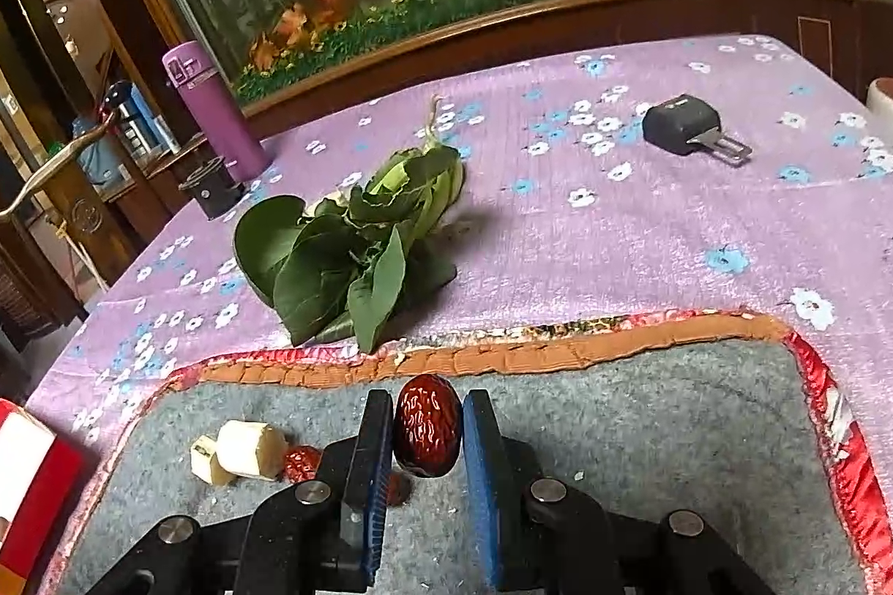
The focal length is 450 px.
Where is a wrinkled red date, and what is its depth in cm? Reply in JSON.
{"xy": [428, 434], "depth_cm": 11.0}
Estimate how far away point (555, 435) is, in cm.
16.3
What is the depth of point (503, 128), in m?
0.405
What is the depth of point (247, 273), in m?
0.239
